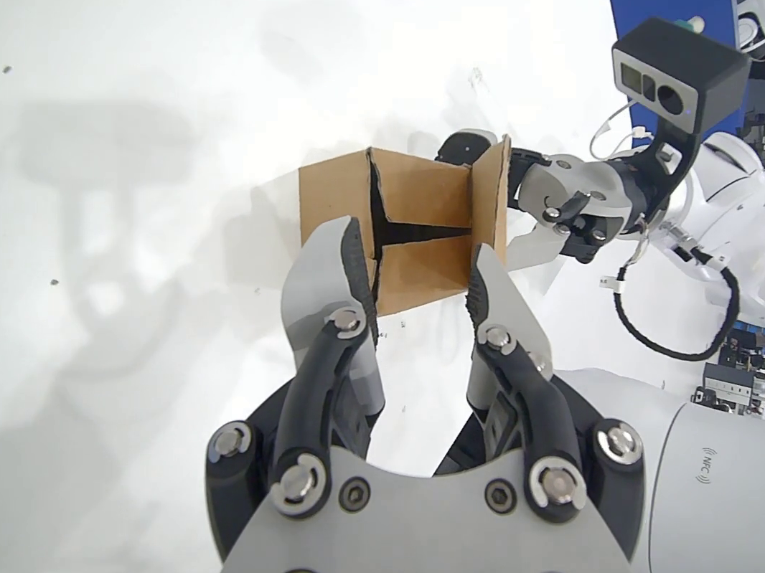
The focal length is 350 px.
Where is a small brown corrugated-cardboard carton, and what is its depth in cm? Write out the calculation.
Position in the image: (424, 214)
Opposite edges: (402, 154), (415, 306)
Apparent size = √((415 − 402)² + (306 − 154)²) = 153 px
Physical size ≈ 7.8 cm
Distance = focal length × physical size / apparent size = 350 × 7.8 / 153 = 17.8 cm
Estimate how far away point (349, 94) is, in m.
0.242
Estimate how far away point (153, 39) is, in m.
0.164
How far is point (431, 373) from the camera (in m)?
0.320
